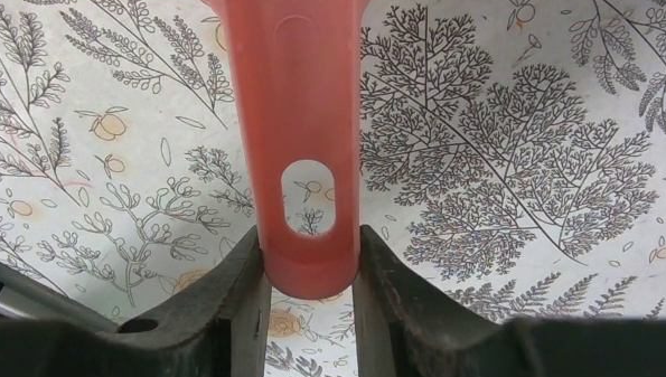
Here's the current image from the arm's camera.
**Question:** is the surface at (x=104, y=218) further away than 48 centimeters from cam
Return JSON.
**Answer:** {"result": false}

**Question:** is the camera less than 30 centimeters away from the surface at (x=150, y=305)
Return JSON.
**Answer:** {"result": true}

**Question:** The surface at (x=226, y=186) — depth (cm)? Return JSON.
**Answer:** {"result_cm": 19.9}

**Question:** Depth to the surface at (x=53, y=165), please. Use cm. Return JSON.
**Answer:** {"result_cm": 19.0}

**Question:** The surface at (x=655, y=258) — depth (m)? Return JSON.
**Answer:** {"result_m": 0.232}

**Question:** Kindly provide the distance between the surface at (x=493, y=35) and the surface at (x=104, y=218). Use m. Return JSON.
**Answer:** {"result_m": 0.175}

